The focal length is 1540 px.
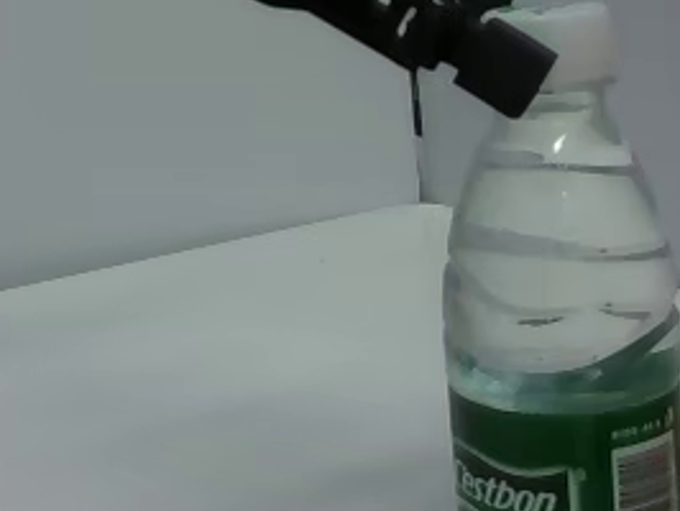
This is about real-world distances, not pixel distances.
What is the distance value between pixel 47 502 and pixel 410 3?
28.5cm

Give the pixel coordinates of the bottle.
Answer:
[563, 402]

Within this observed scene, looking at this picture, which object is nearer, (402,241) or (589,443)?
(589,443)

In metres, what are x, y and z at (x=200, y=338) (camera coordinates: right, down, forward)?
(-0.067, 0.040, 0.746)

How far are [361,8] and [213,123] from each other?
0.52 metres

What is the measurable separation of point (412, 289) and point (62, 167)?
220 mm

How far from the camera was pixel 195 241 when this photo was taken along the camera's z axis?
911 mm

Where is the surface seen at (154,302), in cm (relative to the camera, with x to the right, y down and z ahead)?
(-9.8, 2.5, 81.3)

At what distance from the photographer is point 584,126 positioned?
376 millimetres

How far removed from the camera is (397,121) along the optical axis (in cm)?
94.2

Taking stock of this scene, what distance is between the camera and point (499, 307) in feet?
1.24

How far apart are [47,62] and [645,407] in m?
0.55

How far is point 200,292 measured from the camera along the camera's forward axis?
821mm

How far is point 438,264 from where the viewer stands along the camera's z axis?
2.727 feet

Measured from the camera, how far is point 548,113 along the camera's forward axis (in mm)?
375

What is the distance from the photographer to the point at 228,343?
0.74 metres

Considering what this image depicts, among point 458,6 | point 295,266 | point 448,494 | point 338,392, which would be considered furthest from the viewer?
point 295,266

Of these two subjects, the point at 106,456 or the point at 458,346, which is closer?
the point at 458,346
